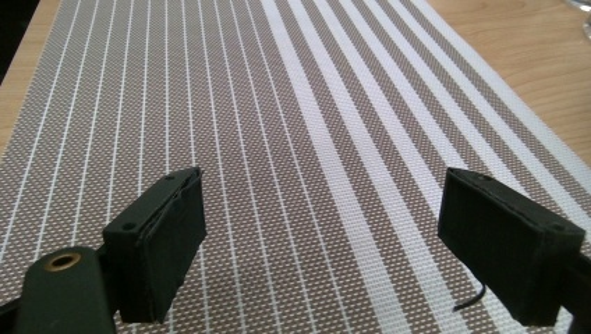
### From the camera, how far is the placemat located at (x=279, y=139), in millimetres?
165 millimetres.

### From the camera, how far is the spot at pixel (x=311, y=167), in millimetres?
155 millimetres.

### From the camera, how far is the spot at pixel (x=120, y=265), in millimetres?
62 millimetres.

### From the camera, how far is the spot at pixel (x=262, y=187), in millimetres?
147 millimetres.

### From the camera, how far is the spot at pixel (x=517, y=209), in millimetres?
68 millimetres.

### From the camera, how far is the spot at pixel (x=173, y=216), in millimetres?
74 millimetres.

